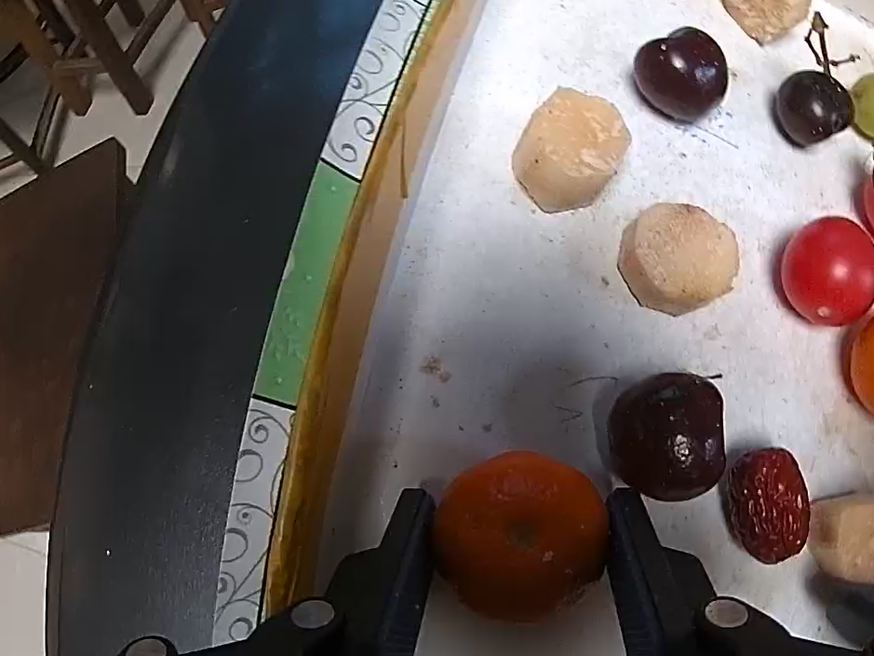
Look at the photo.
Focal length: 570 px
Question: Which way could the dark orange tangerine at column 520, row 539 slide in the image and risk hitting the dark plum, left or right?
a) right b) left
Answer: a)

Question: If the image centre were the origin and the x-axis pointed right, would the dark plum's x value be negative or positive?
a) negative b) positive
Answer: b)

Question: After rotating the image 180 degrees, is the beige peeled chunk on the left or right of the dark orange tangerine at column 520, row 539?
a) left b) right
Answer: a)

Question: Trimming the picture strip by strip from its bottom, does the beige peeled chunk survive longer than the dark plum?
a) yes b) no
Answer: b)

